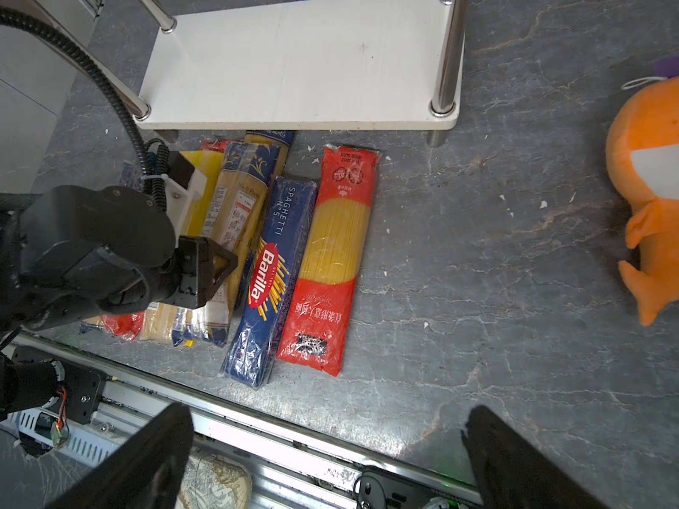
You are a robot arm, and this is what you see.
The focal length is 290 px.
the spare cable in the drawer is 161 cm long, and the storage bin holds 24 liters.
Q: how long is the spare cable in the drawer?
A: the spare cable is 161 cm long.
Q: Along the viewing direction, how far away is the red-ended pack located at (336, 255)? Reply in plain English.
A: Somewhere near 0.376 m.
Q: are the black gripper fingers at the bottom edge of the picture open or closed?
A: the gripper is open, with its fingers spread wide apart.
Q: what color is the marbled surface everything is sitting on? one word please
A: gray
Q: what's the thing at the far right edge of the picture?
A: an orange plush toy
